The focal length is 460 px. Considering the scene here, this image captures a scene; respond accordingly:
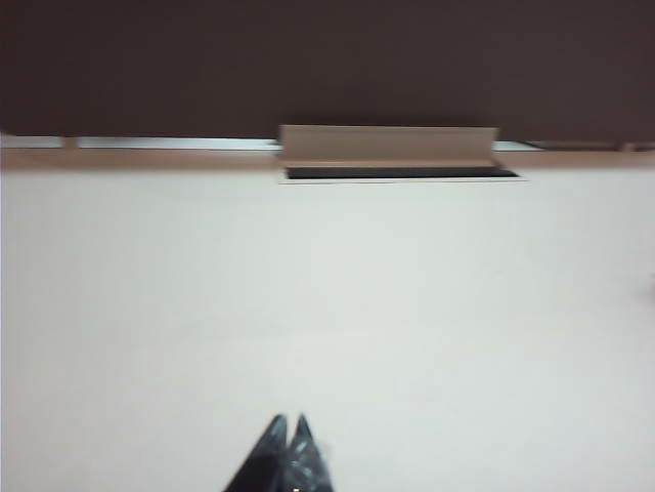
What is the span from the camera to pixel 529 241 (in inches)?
21.28

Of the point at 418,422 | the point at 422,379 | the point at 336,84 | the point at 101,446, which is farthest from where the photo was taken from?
the point at 336,84

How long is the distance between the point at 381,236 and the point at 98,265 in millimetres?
289

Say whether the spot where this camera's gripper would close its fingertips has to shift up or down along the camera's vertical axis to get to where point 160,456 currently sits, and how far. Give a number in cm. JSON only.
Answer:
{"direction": "down", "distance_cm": 8.0}

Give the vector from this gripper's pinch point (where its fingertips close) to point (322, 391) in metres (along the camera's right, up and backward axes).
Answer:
(0.000, -0.060, -0.221)

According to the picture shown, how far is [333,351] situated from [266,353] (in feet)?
0.164

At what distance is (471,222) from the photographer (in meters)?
0.577

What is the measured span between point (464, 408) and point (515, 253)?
0.250 metres

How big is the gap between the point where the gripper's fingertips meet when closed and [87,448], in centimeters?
22.9

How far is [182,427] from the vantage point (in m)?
0.282

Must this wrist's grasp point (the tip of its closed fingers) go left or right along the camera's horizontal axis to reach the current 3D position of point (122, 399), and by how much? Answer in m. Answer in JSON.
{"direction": "left", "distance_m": 0.127}

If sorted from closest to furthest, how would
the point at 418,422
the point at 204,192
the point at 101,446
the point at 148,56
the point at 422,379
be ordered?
the point at 101,446 → the point at 418,422 → the point at 422,379 → the point at 204,192 → the point at 148,56

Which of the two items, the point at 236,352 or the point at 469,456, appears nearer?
the point at 469,456

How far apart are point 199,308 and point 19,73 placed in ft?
1.645

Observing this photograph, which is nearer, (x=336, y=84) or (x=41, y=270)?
(x=41, y=270)

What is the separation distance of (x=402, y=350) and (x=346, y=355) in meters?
0.045

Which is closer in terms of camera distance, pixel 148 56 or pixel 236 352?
pixel 236 352

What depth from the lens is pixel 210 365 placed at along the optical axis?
12.99 inches

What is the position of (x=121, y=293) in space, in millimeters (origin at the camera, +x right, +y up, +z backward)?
(-183, -40, -398)

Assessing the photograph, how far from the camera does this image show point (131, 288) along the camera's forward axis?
40.5cm

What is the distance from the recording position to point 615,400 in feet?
1.074

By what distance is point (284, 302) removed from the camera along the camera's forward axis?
40.2 centimetres

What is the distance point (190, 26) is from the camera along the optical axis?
2.117 ft

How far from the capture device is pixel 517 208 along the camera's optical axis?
2.062 feet

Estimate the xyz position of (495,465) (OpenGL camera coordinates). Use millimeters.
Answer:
(94, -128, -274)

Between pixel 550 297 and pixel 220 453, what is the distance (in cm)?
32.4

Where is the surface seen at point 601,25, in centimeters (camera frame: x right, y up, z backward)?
(42.9, 36.0, -75.4)
